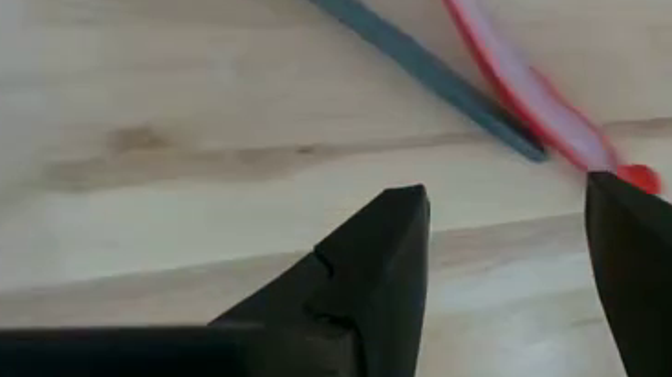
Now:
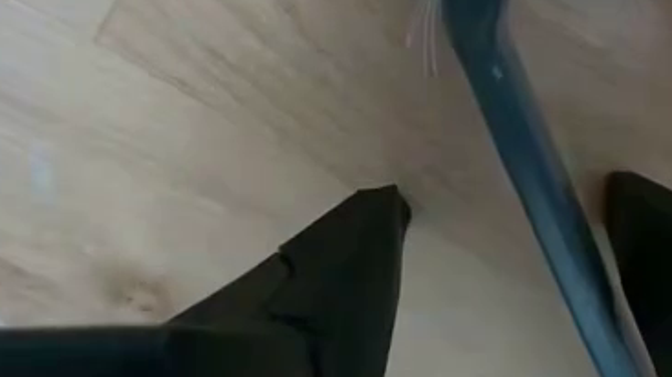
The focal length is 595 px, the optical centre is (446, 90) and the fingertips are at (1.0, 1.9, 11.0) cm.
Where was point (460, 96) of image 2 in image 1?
out of view
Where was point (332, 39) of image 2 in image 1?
out of view
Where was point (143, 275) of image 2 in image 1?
[135, 127]
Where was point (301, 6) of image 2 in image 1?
out of view
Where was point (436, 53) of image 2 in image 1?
out of view
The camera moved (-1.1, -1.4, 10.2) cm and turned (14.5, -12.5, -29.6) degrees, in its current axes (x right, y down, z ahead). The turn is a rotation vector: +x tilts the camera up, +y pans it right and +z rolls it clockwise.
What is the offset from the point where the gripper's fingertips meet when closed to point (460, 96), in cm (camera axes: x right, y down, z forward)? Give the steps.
In image 1: out of view, so can't triangulate
Depth ≈ 10.4 cm
Right of the camera = (x − centre x) × depth ÷ focal length = (460 − 446) × 10.4 ÷ 595 = 0.2 cm
Down from the camera = (y − centre y) × depth ÷ focal length = (96 − 90) × 10.4 ÷ 595 = 0.1 cm
Offset = (right, down, depth) − fingertips = (0.2, 0.1, 10.4) − (1.0, 1.9, 11.0) = (-0.8, -1.8, -0.6) cm
Between the fingers? no
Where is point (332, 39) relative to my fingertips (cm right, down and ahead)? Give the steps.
In image 1: out of view, so can't triangulate
Depth ≈ 10.2 cm
Right of the camera = (x − centre x) × depth ÷ focal length = (332 − 446) × 10.2 ÷ 595 = -2.0 cm
Down from the camera = (y − centre y) × depth ÷ focal length = (39 − 90) × 10.2 ÷ 595 = -0.9 cm
Offset = (right, down, depth) − fingertips = (-2.0, -0.9, 10.2) − (1.0, 1.9, 11.0) = (-3.0, -2.8, -0.8) cm
Between the fingers? no
